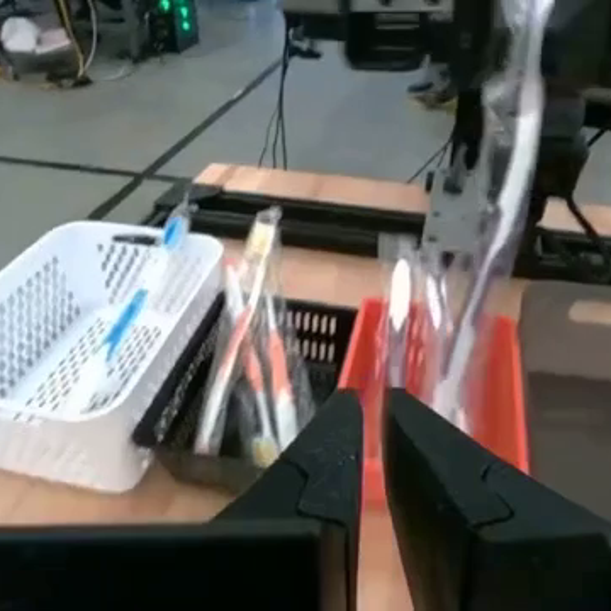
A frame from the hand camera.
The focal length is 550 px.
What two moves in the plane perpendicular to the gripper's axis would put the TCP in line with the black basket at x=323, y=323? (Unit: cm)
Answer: Shift 0.5cm to the left and 9.7cm down.
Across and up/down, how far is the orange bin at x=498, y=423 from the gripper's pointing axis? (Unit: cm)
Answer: Go 10.9cm to the right and 13.6cm down.
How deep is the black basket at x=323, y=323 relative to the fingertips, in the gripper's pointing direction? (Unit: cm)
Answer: 29.6cm ahead.
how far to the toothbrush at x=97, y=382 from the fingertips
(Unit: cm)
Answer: 36.2cm from the fingertips.
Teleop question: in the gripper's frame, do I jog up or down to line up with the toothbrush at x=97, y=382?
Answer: Go down.
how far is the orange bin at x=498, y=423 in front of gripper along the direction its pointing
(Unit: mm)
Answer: 216mm.
